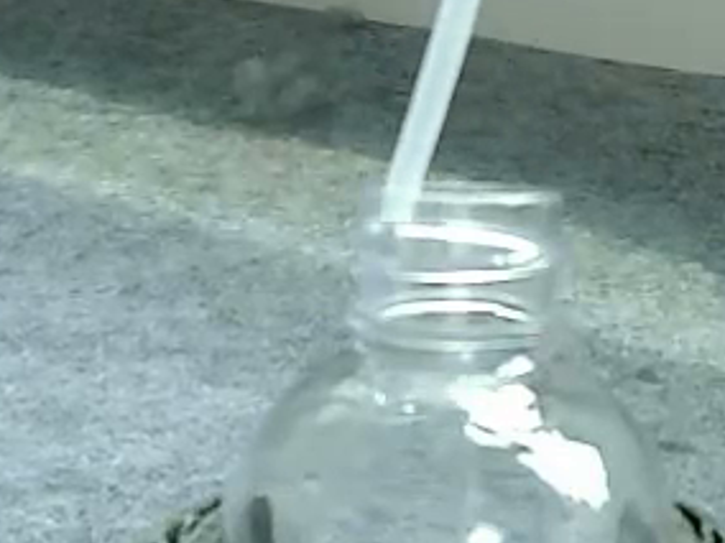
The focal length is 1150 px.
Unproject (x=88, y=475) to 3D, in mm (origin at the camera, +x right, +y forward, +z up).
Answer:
(-69, 295, -52)

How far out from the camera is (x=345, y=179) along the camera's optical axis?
1.340ft

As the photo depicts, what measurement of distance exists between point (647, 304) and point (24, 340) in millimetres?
184

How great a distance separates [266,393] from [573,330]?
0.091m

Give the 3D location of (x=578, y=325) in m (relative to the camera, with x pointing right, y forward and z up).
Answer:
(0.064, 0.335, -0.016)

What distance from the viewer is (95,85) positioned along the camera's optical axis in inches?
18.81

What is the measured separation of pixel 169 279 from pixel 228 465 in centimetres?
8.8

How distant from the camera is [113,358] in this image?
333 millimetres

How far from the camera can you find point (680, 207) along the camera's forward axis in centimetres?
38.4

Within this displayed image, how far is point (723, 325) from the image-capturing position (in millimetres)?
332

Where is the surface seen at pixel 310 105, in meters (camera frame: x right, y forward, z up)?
(-0.020, 0.457, 0.065)

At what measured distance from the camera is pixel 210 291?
0.358 metres

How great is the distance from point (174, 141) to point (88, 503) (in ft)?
0.604

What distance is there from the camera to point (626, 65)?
1.551 ft

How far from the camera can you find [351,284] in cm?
35.7

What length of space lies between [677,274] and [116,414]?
0.173m

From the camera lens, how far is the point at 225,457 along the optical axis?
0.297m

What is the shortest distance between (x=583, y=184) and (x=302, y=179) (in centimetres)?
9.9
